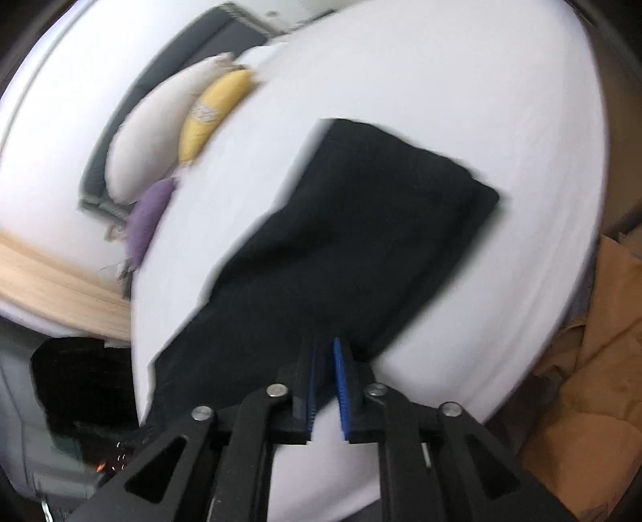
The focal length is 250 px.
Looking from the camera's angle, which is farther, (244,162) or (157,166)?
(157,166)

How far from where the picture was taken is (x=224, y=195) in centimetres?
39.5

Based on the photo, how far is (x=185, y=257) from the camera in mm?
443

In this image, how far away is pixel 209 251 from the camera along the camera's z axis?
366 millimetres

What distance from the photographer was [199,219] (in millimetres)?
449

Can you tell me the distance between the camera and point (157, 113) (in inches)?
29.72

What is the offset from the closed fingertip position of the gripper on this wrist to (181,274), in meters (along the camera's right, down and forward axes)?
(-0.276, -0.042, 0.302)

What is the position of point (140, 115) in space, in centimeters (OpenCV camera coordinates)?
(-86.1, -76.5, 74.5)

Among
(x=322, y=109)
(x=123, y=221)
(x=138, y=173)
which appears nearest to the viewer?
(x=322, y=109)

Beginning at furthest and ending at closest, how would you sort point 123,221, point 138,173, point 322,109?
point 123,221
point 138,173
point 322,109

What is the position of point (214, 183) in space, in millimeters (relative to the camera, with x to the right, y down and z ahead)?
(-225, -195, 459)

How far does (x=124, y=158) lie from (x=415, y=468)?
1450 millimetres

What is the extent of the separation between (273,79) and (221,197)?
43.8 cm

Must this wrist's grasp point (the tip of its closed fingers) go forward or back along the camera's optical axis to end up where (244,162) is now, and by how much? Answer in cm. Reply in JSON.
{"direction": "forward", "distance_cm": 26.1}

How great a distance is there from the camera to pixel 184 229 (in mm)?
505

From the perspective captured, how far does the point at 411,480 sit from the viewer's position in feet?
0.132

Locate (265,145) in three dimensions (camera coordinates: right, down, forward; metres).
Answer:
(-0.092, -0.217, 0.360)

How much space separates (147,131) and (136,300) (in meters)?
0.781

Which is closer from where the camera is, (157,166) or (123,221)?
(157,166)

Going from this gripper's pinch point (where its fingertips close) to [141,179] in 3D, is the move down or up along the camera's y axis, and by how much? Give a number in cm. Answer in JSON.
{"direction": "up", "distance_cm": 54.0}

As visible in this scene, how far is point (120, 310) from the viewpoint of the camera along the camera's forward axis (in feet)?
4.700

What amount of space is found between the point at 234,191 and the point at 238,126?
282 mm

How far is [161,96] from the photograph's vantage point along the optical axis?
2.344 feet

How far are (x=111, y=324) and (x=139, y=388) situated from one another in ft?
4.154

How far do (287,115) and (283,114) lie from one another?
2.3 cm

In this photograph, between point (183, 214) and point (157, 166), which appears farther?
point (157, 166)

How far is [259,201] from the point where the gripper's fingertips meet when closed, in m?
0.239
